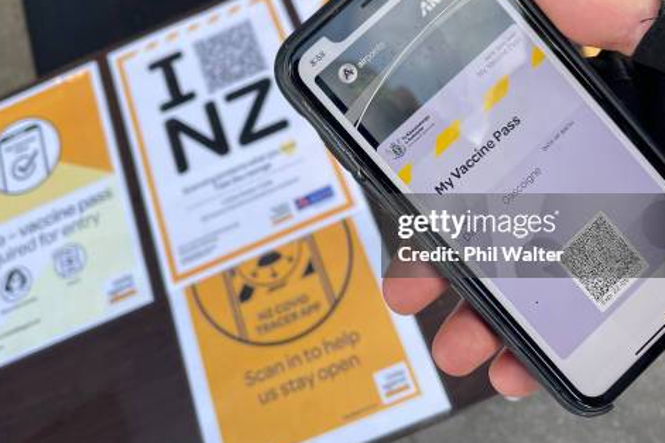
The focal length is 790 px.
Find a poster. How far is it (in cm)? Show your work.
Pixel: (34, 222)
Edge pixels: (20, 357), (54, 78)
Size in the image = √((54 - 20)² + (357 - 78)²) = 281 px
Real size ≈ 30.9 cm
Distance from the camera = focal length × real size / size in the image = 790 × 30.9 / 281 = 86.9 cm
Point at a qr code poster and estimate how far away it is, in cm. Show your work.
Pixel: (222, 137)
Edge pixels: (196, 16), (244, 253)
Size in the image = √((244 - 196)² + (253 - 16)²) = 242 px
Real size ≈ 26.2 cm
Distance from the camera = focal length × real size / size in the image = 790 × 26.2 / 242 = 85.5 cm
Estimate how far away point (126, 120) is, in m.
0.882
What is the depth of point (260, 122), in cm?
85.3
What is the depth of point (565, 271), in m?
0.651
